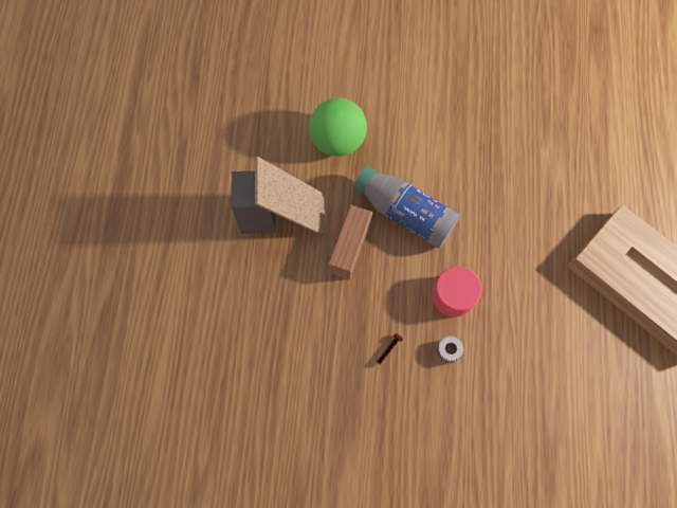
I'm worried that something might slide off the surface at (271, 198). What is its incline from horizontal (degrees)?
57°
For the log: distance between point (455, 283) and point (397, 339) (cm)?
8.7cm
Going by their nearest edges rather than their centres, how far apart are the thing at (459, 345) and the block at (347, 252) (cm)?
12.1cm
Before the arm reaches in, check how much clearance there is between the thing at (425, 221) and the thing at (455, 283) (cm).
2.7cm
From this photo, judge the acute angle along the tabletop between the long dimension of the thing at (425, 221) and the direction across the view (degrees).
34°
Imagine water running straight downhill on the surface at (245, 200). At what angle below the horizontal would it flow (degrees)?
1°
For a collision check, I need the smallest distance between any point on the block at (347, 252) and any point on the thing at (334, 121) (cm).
6.2cm
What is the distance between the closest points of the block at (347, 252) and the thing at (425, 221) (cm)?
0.8cm
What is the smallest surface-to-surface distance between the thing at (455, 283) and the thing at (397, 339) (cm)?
5.3cm
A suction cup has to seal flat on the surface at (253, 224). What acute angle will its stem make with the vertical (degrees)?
90°
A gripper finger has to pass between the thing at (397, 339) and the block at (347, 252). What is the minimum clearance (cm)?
7.9cm
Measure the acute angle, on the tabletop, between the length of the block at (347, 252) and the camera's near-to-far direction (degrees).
19°
